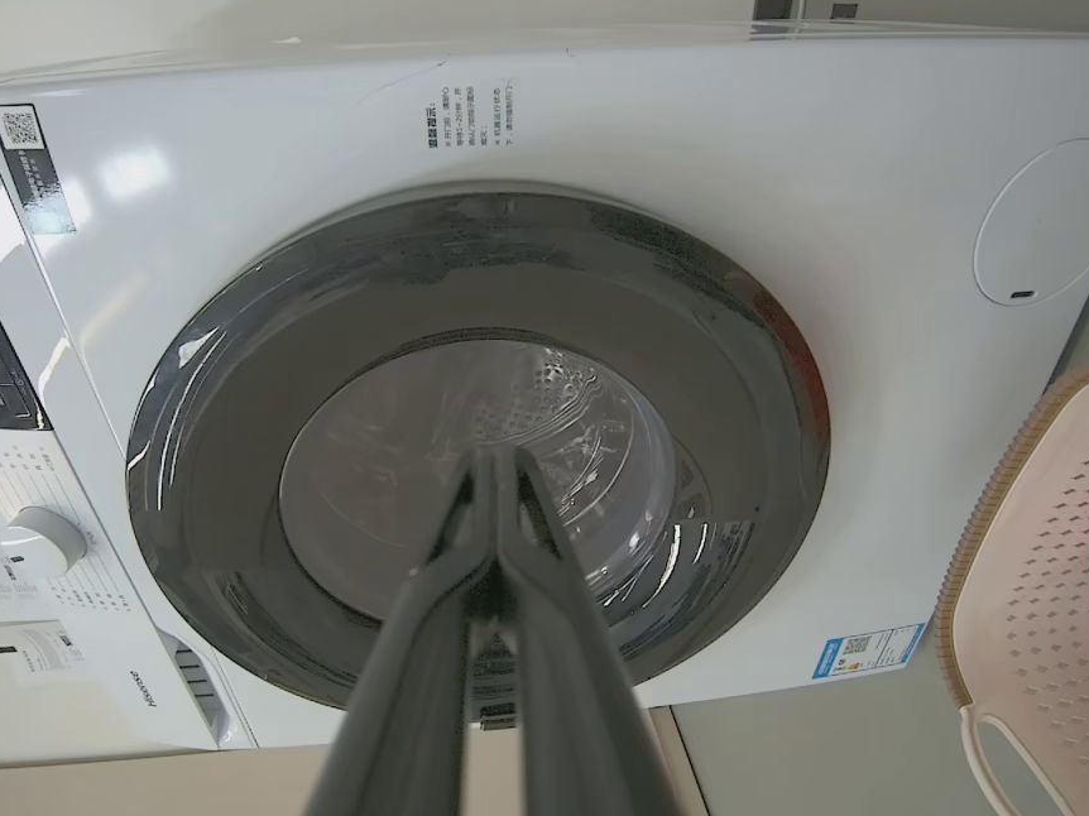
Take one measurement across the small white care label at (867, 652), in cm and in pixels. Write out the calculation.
True size: about 9.5 cm
Edges: (818, 661), (917, 643)
Size in pixels = sqrt((917 - 818)^2 + (661 - 643)^2) = 101 px
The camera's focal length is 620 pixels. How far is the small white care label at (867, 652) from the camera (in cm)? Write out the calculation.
Depth = focal length * true size / size in pixels = 620 * 9.5 / 101 = 58.3 cm
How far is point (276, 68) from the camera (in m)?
0.305
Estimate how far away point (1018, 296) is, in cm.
38.5
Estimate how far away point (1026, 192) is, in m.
0.350
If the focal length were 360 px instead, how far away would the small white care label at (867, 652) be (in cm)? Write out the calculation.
Depth = focal length * true size / size in pixels = 360 * 9.5 / 101 = 33.9 cm
